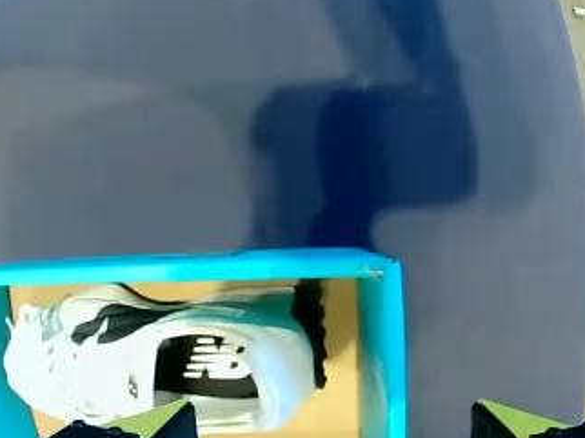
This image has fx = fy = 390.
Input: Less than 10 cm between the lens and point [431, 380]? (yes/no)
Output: no
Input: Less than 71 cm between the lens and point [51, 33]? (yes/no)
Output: yes
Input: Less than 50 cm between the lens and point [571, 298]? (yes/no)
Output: yes
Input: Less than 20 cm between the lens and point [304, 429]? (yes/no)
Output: no
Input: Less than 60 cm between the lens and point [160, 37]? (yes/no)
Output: yes
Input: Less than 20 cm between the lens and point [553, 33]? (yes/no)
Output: no
